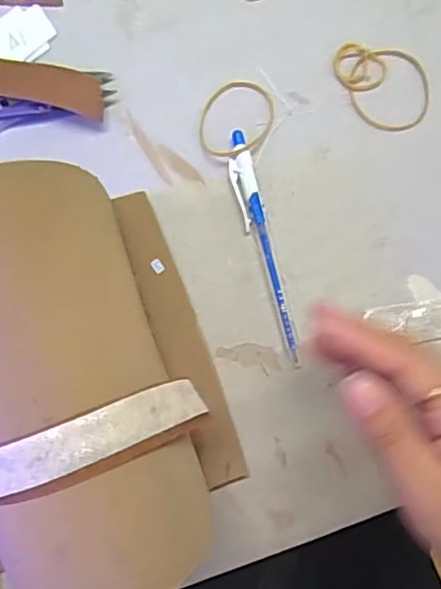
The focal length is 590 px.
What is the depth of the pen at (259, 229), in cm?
34.5
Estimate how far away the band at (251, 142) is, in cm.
34.2
